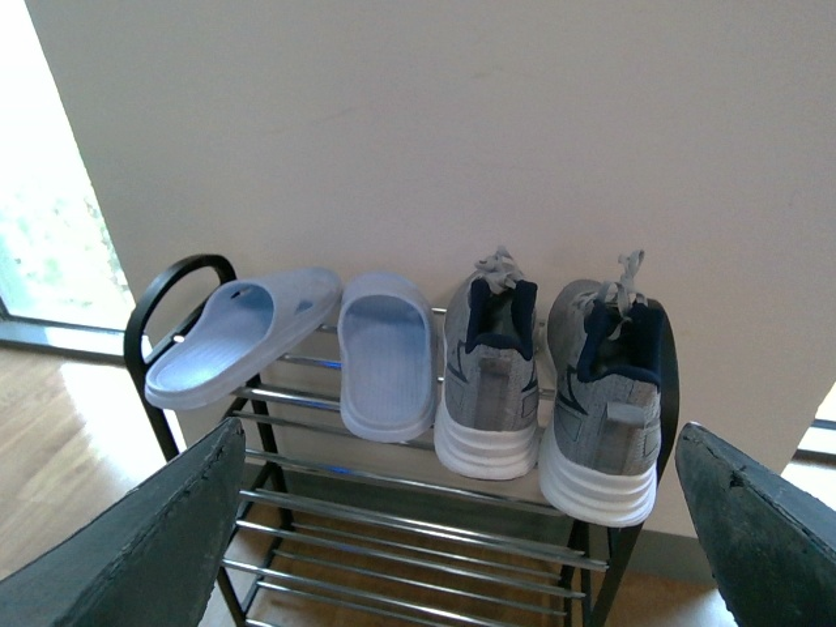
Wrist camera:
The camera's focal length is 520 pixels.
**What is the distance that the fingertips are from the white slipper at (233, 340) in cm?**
40.8 cm.

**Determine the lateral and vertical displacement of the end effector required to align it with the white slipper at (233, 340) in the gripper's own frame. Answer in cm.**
17.6 cm left; 18.1 cm down.

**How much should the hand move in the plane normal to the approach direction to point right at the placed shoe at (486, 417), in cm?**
4.1 cm right; 18.4 cm down.

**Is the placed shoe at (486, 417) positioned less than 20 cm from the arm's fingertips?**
No.

